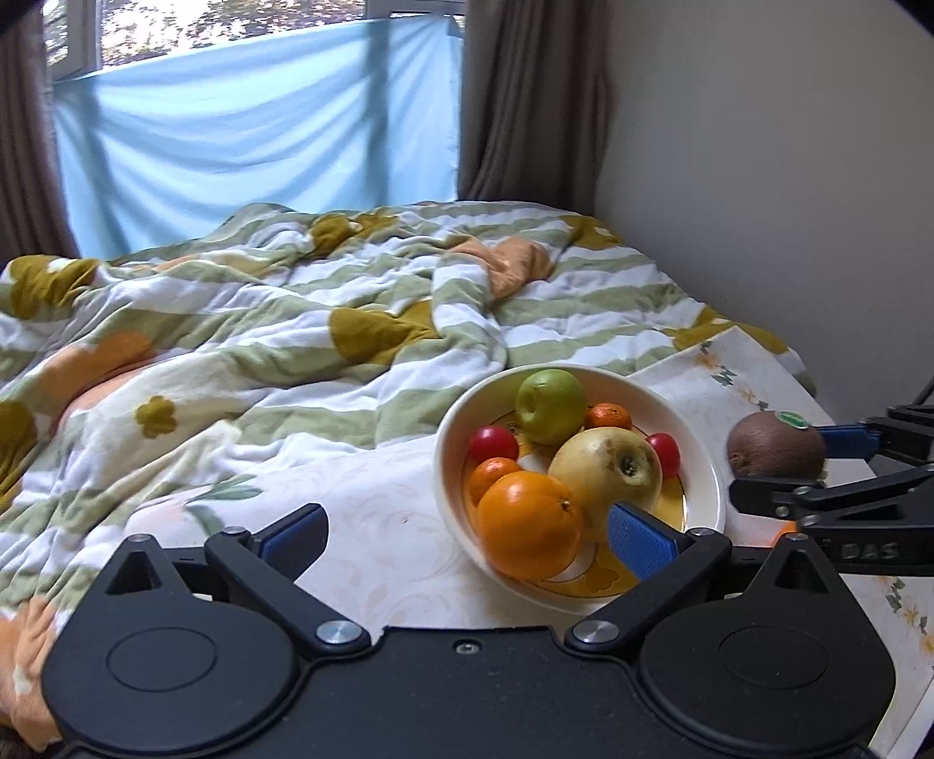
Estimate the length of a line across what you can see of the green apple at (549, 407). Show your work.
Real size: about 5.0 cm
Edge pixels: (516, 417), (585, 397)
Size in the image = sqrt((585 - 516)^2 + (417 - 397)^2) = 72 px
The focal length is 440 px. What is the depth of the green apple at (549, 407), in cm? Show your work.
Depth = focal length * real size / size in the image = 440 * 5.0 / 72 = 30.6 cm
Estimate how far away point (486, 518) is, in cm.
20.4
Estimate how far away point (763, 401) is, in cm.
36.8
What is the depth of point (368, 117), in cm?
109.6
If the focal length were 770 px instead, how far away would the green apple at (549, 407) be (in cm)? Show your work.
Depth = focal length * real size / size in the image = 770 * 5.0 / 72 = 53.5 cm
